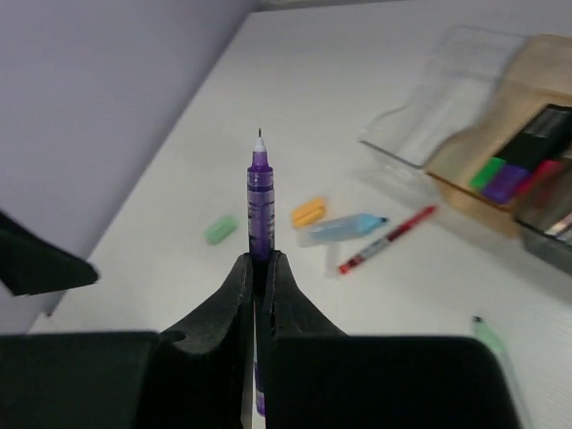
Give the depth of the thin purple pen near (259, 193) relative to the camera.
0.128 m.
Please determine how far apart the spot at pixel (133, 303) and the thin purple pen near (259, 193) are.
0.492 m.
From the camera's point of view, is the spot at pixel (240, 163) or the spot at pixel (510, 135) farther away?
The spot at pixel (240, 163).
Tell me how far into the scene the spot at pixel (361, 122) sits, measured from the camera.
0.485 m.
Checking: how far is the spot at pixel (240, 163) from the spot at pixel (361, 122)?
0.187 m.
